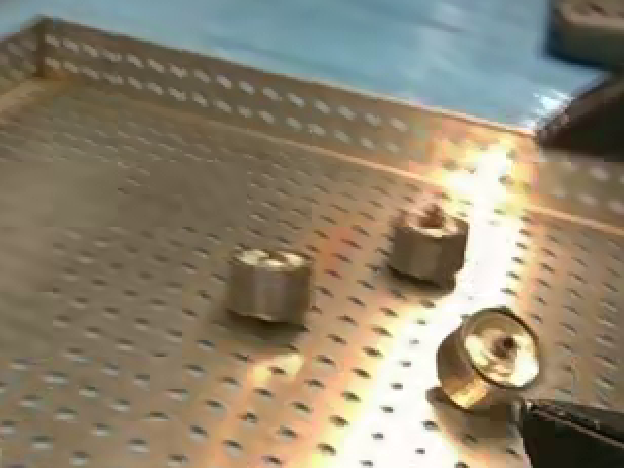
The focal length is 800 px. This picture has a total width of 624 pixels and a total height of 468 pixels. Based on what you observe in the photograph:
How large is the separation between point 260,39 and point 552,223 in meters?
0.24

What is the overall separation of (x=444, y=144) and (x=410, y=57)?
0.16m

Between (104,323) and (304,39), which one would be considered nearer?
(104,323)

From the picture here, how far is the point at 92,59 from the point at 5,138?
9.4cm

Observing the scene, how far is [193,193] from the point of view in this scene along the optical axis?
0.39 meters

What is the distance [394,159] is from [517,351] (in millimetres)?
167

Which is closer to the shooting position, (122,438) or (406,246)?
(122,438)

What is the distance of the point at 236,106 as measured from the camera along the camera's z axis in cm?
45.0

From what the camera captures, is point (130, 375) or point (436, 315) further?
point (436, 315)

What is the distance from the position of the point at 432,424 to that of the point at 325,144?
0.20 m

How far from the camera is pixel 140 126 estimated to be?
434 millimetres

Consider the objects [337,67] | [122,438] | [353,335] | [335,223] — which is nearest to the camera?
[122,438]

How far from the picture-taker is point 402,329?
32.7 centimetres

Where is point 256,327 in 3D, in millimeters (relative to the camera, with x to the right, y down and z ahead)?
(-22, 37, 312)

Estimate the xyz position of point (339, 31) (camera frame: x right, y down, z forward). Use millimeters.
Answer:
(17, -143, 593)

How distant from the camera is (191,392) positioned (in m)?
0.28

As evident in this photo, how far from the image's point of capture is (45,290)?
0.31 m

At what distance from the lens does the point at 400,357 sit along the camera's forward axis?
1.026ft

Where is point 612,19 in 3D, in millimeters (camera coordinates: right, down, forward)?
(203, -145, 599)

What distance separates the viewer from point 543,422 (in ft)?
0.34

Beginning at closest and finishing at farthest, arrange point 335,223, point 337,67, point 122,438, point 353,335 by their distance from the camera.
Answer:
point 122,438 < point 353,335 < point 335,223 < point 337,67

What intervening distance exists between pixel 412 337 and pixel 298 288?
51 millimetres

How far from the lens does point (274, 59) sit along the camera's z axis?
534 millimetres
